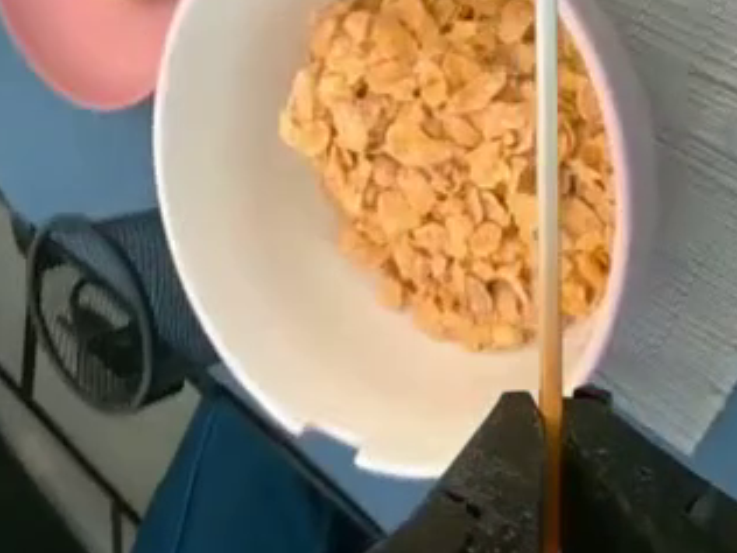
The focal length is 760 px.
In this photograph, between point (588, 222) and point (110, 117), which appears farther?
point (110, 117)

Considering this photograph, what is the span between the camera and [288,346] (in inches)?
11.82

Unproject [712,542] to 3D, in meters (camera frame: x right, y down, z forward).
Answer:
(0.028, 0.022, 0.059)

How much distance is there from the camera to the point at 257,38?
0.269 metres

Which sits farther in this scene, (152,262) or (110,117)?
(110,117)

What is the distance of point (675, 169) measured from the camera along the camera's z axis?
0.251 meters

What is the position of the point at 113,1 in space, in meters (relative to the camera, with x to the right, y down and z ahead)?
(-0.133, -0.145, 0.420)

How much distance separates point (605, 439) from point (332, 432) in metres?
0.201

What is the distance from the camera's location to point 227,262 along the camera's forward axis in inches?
12.18

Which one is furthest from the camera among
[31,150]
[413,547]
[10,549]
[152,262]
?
[10,549]

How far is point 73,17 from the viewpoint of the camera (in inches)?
16.97

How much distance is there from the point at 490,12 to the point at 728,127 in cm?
8.6

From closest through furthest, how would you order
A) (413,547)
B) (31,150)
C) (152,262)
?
(413,547) → (152,262) → (31,150)

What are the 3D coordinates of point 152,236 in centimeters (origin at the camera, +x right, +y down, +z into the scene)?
(-9.4, -1.7, 35.1)

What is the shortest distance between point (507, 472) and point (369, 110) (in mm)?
195

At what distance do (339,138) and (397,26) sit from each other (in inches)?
1.70

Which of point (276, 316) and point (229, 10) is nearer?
point (229, 10)

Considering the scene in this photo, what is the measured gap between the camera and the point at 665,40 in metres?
0.244

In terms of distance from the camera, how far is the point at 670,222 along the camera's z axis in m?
0.257

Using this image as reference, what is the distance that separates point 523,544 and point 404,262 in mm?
228

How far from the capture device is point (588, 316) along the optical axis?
0.226 metres

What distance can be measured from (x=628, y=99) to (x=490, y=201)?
6.2 cm

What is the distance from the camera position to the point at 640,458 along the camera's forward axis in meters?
0.077
